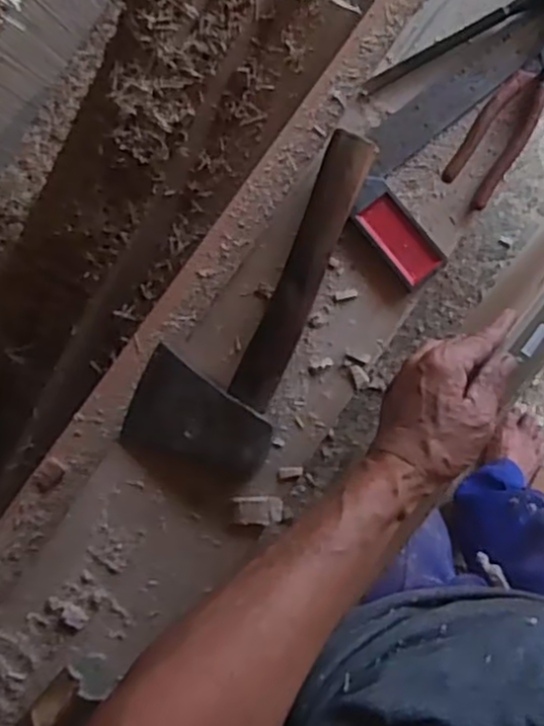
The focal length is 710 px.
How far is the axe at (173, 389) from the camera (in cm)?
55.6
